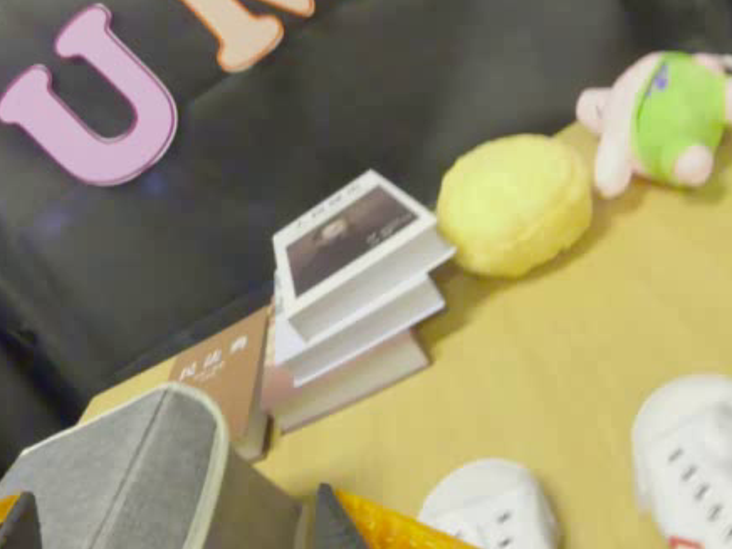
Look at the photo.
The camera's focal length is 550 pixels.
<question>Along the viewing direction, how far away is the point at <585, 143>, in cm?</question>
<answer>74.9</answer>
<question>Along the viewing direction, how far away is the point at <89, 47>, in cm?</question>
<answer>82.6</answer>
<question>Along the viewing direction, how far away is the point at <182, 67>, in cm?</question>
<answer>85.4</answer>
